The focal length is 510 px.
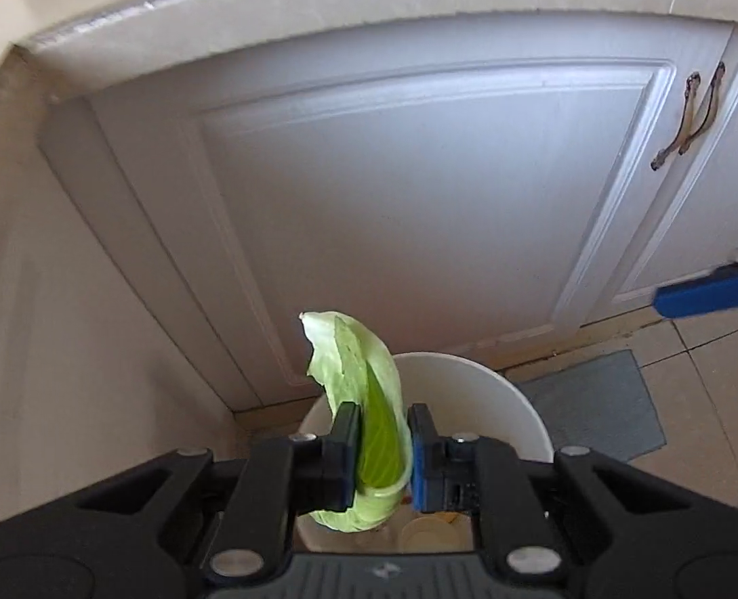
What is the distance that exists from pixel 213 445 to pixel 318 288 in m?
0.29

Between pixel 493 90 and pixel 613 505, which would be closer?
pixel 613 505

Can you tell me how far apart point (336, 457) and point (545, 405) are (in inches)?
35.79

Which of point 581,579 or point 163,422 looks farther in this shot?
point 163,422

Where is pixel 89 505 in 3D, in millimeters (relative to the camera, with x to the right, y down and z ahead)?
(-48, 35, 72)

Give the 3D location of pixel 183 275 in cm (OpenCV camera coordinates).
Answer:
(-19.9, -2.5, 51.9)

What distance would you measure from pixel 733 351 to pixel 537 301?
642mm

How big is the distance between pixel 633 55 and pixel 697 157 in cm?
24.6

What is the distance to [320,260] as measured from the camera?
1.800ft

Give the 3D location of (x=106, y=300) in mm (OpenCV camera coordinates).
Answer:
(-251, 2, 438)

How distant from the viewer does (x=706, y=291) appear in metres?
0.17

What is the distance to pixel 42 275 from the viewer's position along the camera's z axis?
12.88 inches

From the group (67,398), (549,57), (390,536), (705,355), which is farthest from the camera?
(705,355)

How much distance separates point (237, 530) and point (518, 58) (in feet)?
1.31

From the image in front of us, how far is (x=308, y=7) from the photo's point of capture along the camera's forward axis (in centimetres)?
25.8

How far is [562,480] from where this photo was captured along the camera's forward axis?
87mm

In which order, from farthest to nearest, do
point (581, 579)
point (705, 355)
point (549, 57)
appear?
point (705, 355), point (549, 57), point (581, 579)

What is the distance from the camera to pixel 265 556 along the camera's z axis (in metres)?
0.06

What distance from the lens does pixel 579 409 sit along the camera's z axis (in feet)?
3.03

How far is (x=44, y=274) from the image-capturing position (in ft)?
1.08

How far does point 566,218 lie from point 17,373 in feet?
1.90

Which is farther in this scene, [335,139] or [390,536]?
[390,536]

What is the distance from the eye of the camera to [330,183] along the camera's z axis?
0.45 meters
